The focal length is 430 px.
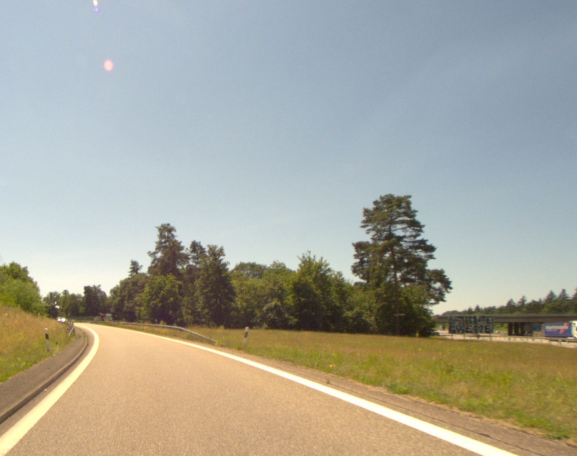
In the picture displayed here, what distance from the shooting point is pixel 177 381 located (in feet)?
32.6

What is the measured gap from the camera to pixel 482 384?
9.76 meters

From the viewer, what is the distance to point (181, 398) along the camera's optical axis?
790cm

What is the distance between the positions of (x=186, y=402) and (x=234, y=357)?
822cm

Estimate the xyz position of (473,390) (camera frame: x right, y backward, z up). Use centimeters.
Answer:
(335, -891, -308)

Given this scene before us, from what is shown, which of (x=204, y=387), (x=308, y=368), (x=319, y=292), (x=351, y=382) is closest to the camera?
(x=204, y=387)

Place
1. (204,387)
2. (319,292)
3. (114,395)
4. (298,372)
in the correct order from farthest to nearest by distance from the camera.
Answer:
(319,292) > (298,372) > (204,387) > (114,395)

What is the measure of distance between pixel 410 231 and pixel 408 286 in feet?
49.8

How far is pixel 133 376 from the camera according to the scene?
36.4 feet

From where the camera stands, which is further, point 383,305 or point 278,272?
point 278,272

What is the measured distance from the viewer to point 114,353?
719 inches

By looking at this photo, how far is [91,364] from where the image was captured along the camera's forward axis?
551 inches

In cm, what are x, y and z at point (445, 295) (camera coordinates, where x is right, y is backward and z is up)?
(2140, -6999, -1005)

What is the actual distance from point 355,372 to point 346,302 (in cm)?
5042

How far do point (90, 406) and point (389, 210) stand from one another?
172ft

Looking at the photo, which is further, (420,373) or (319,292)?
(319,292)

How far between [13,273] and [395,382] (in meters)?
72.5

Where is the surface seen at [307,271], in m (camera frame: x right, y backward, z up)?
(2.13, -60.41, -5.78)

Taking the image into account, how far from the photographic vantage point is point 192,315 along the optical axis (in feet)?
170

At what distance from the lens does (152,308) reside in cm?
5456

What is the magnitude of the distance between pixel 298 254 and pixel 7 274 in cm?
4216

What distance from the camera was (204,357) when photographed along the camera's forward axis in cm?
1560

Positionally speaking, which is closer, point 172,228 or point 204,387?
point 204,387
